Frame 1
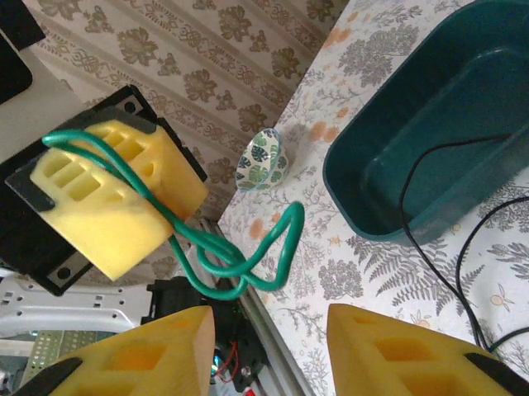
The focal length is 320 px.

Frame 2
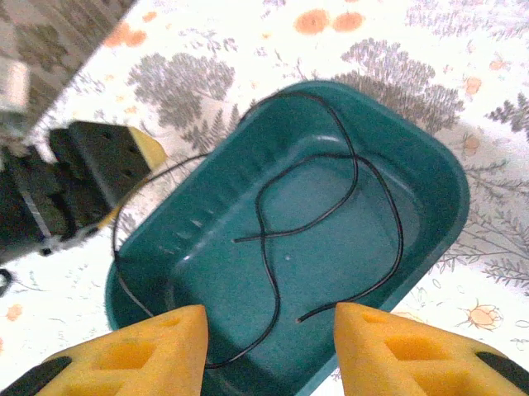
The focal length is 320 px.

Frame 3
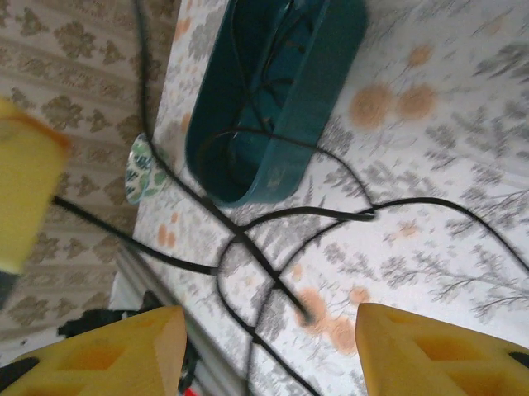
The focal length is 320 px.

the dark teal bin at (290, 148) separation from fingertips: 21cm
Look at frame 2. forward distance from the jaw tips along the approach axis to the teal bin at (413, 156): 14cm
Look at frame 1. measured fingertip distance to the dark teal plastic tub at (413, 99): 36cm
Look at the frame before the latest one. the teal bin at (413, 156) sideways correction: Right by 10cm
